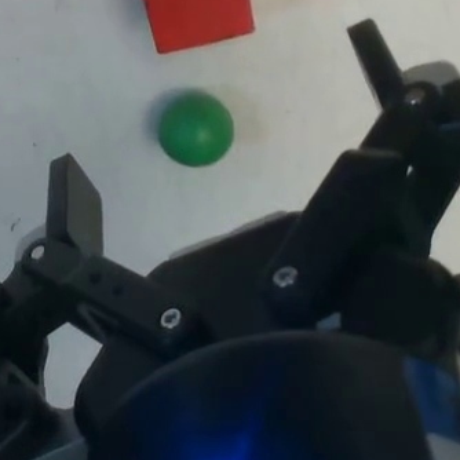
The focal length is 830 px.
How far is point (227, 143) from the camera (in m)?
0.482
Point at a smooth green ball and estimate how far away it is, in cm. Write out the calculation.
Pixel: (194, 121)
Endpoints: (170, 103), (222, 156)
Size in pixels = √((222 − 170)² + (156 − 103)²) = 74 px
True size ≈ 4.3 cm
Depth = focal length × true size ÷ size in pixels = 830 × 4.3 ÷ 74 = 48.2 cm
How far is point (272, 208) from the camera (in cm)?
55.4
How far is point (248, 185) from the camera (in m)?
0.541
